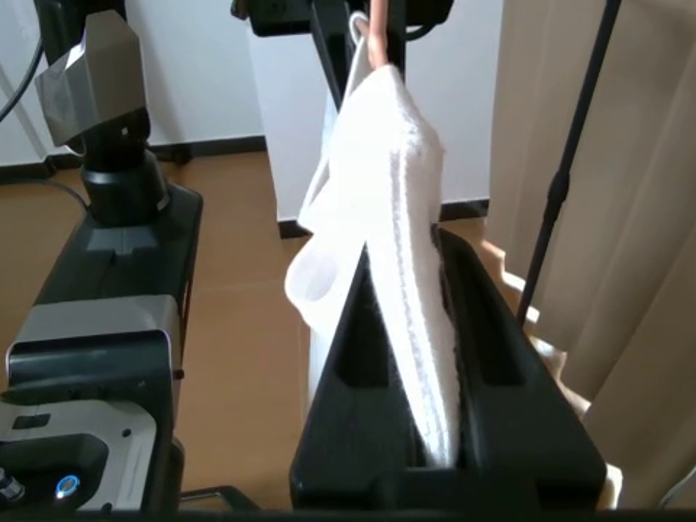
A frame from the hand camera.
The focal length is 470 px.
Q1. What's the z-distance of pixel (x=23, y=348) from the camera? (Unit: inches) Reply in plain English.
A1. It's roughly 18.7 in from the lens.

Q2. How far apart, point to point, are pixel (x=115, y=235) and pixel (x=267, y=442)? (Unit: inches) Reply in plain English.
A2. About 38.9 in.

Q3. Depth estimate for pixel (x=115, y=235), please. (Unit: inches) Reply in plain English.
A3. Roughly 23.0 in from the viewpoint.

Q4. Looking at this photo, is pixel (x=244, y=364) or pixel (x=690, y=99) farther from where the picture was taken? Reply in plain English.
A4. Pixel (x=244, y=364) sits farther back.

